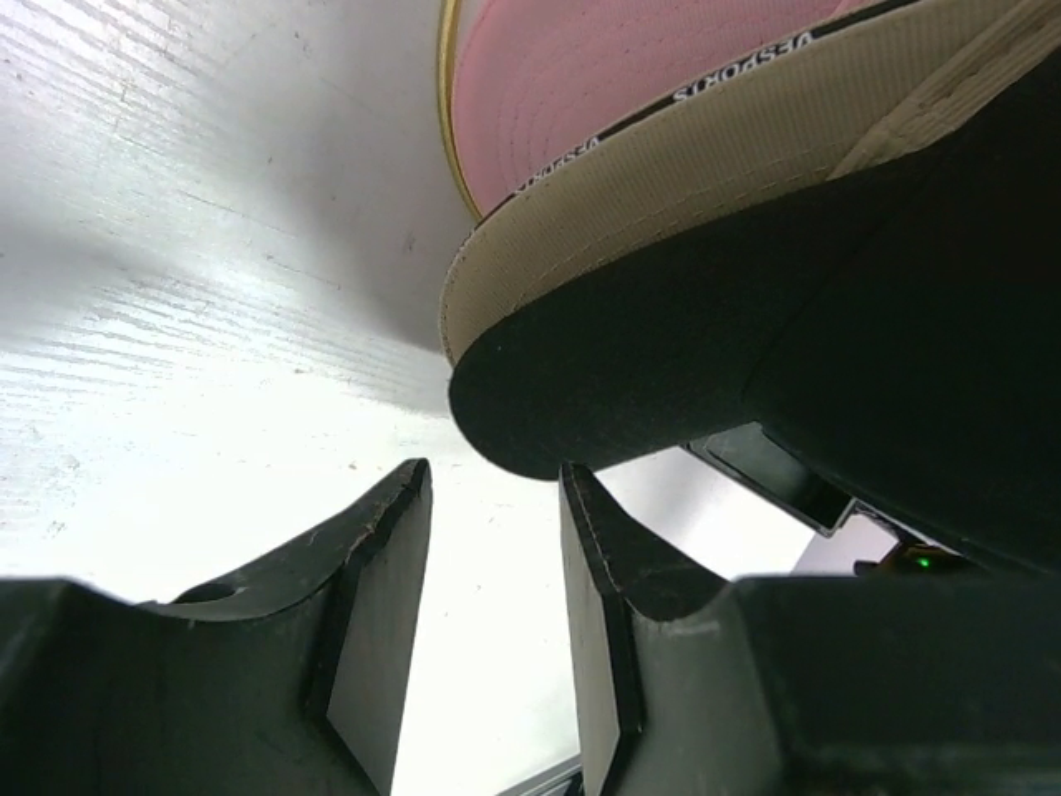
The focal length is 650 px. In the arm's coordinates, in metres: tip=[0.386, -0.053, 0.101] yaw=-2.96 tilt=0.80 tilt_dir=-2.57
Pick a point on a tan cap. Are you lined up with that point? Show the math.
Tan cap: at (713, 166)
Spot straight below the gripper: (315, 347)
Offset right in the image ≈ 0.028 m
Offset up in the image ≈ 0.069 m
Image right, in the arm's axes = (cos(yaw), sin(yaw)) = (cos(-2.96), sin(-2.96)) = (-0.984, -0.181)
Image up, in the arm's axes = (-sin(yaw), cos(yaw)) = (0.181, -0.984)
Move = offset right × image right + offset up × image up = 0.028 × (-0.984, -0.181) + 0.069 × (0.181, -0.984) = (-0.015, -0.073) m
Target = tip + move = (0.386, -0.053) + (-0.015, -0.073) = (0.371, -0.126) m
Length of the move = √((-0.015)² + (-0.073)²) = 0.075 m
Lined up (within 0.02 m)? 0.075 ≥ 0.02, so no
